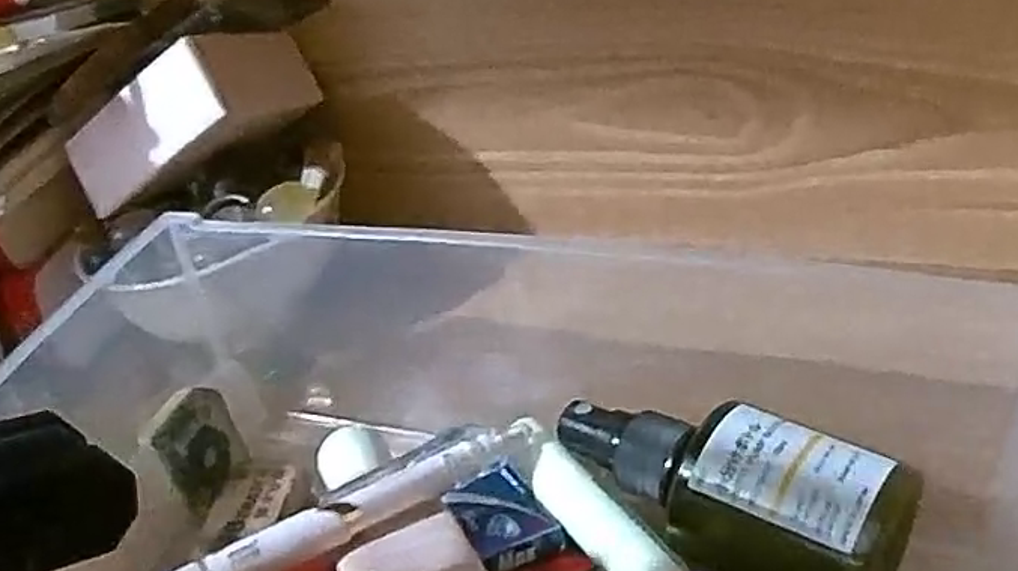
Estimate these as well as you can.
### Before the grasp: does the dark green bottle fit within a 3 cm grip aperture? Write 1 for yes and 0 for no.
0

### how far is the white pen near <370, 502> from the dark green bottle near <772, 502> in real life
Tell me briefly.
About 9.8 cm, straight-line.

